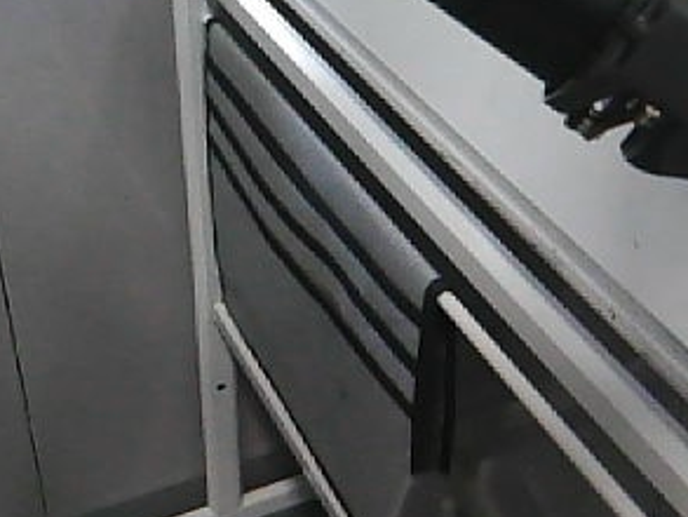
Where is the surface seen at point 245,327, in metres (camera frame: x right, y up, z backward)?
(-0.089, -0.063, -1.063)

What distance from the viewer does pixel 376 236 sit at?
71.3 centimetres

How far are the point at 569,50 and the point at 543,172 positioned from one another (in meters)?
0.220

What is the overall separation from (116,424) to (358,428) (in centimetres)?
48.3

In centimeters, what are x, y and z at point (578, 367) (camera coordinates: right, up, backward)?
(10.7, -5.0, -51.7)

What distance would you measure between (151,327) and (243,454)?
0.240m

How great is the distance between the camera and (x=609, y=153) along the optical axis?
1.516ft

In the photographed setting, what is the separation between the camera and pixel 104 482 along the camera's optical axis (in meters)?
1.287

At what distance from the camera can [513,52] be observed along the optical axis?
31.1cm

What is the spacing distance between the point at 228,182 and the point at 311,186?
20.9 cm

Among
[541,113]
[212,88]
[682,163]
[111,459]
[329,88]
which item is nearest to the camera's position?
[682,163]

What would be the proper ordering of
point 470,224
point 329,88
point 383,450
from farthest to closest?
point 383,450, point 329,88, point 470,224

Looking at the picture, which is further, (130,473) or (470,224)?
(130,473)

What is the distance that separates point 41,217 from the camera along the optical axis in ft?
3.520

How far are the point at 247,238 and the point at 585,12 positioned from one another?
0.704 m

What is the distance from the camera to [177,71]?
3.418 ft

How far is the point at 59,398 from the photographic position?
1.197m

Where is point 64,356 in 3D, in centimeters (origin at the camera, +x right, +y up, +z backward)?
(-27.1, -9.5, -116.9)

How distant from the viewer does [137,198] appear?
1.100 m

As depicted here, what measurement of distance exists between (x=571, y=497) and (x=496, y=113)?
20.1 cm

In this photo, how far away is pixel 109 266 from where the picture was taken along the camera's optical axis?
3.708 ft

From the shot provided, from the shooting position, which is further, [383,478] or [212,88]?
[212,88]

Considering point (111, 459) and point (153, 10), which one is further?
point (111, 459)
